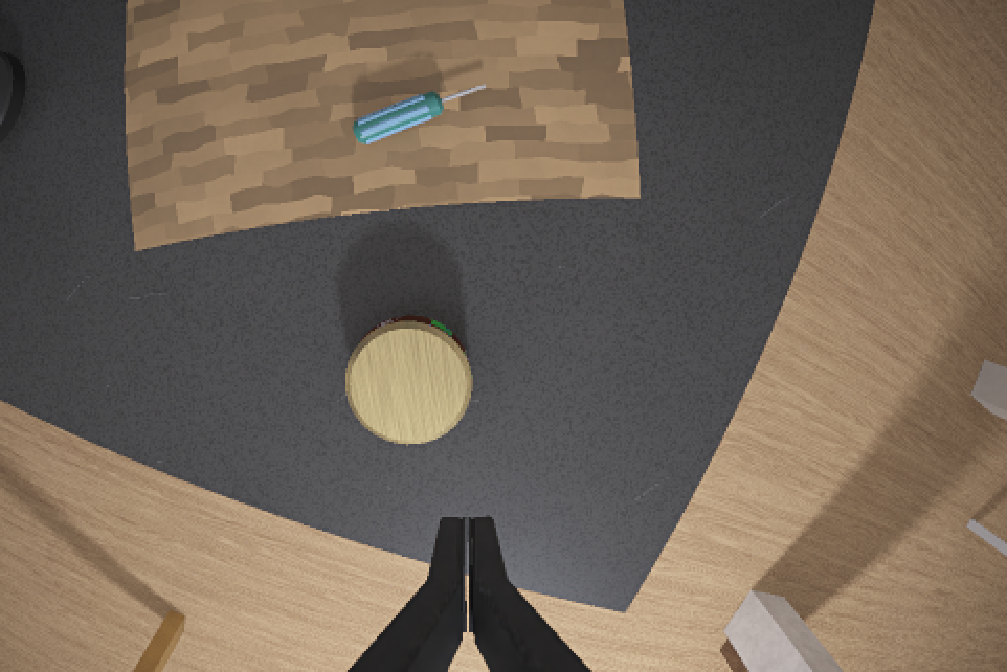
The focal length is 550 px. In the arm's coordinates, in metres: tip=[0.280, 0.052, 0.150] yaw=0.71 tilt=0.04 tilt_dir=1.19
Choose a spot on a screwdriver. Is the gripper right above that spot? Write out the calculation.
Screwdriver: at (403, 116)
Going straight down, the gripper lands at: (453, 356)
Gap right in the picture ≈ -0.032 m
Gap up in the picture ≈ 0.158 m
Picture right, in the arm's axes = (cos(yaw), sin(yaw)) = (cos(0.71), sin(0.71)) = (0.758, 0.652)
Picture up, in the arm's axes = (-sin(yaw), cos(yaw)) = (-0.652, 0.758)
Move = gap right × picture right + gap up × picture up = -0.032 × (0.758, 0.652) + 0.158 × (-0.652, 0.758) = (-0.127, 0.099) m
Target = tip + move = (0.280, 0.052) + (-0.127, 0.099) = (0.153, 0.151) m
Distance to move = √((-0.127)² + 0.099²) = 0.161 m
Lined up (within 0.02 m)? 0.161 ≥ 0.02, so no
